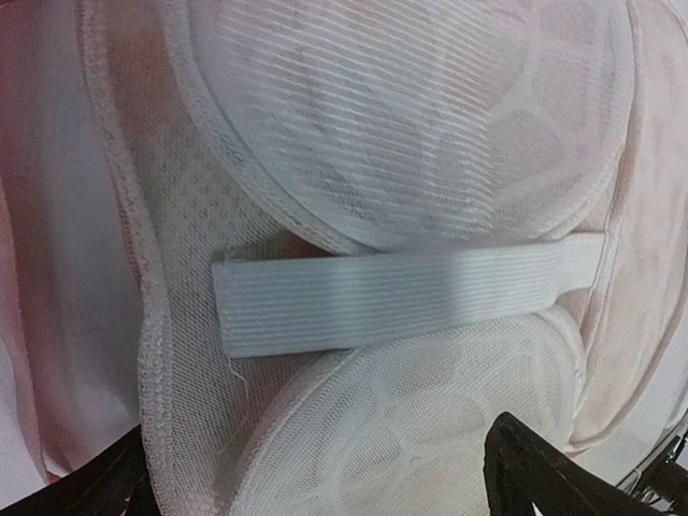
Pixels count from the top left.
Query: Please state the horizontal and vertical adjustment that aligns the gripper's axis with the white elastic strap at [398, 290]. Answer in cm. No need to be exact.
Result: Right 2 cm and up 3 cm.
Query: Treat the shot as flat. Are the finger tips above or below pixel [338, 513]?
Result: Above.
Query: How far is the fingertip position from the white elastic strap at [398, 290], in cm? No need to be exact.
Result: Roughly 5 cm.
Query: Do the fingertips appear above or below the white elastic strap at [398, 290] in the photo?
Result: Below.
